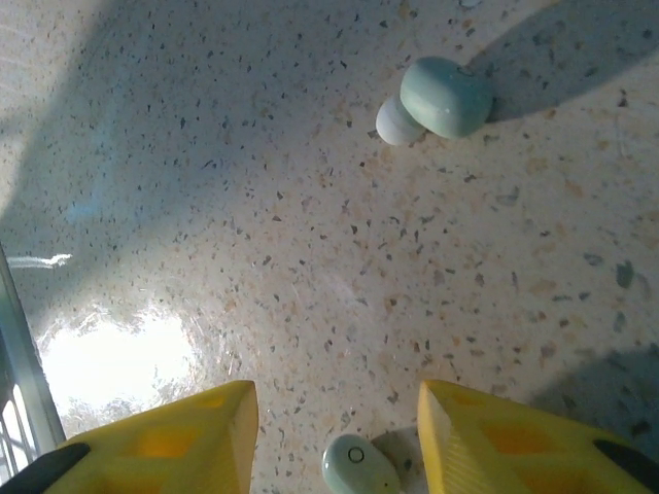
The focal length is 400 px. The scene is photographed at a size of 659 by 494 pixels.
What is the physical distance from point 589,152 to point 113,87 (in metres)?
0.206

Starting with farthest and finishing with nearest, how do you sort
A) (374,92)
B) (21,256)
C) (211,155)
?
(21,256) → (211,155) → (374,92)

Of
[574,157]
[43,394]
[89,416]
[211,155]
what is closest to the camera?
[574,157]

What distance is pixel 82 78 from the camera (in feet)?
0.712

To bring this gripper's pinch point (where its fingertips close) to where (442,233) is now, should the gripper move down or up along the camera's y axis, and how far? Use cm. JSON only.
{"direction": "up", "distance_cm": 3.9}

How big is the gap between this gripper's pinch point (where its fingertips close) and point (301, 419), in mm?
39

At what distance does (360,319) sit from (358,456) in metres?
0.036

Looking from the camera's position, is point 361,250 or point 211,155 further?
point 211,155

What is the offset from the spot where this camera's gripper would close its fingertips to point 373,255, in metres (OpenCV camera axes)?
(0.010, -0.033, 0.018)

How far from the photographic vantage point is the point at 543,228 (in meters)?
0.086

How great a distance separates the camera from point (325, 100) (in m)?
0.121

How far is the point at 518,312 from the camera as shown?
3.52 inches

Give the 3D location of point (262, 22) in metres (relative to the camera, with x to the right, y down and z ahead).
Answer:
(-0.024, -0.078, 0.137)

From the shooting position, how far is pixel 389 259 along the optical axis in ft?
0.354

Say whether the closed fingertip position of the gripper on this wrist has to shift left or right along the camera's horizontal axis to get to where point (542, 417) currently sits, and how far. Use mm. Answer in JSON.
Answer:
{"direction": "right", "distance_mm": 36}

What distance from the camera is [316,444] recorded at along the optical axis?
4.82 inches

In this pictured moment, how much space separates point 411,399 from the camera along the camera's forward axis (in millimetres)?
104

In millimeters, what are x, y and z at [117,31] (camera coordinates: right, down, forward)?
(-104, -107, 195)

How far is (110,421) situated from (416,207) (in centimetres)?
18.7

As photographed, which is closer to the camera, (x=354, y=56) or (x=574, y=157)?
(x=574, y=157)

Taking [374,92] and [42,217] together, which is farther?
[42,217]

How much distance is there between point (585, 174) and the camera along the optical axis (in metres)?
0.082

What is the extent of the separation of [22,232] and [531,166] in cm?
31.1

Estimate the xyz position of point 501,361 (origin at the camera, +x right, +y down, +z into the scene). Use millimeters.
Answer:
(39, 25, 91)

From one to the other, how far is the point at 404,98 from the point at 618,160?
45 mm

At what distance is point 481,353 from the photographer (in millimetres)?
94

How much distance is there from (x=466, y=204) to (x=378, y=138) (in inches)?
1.22
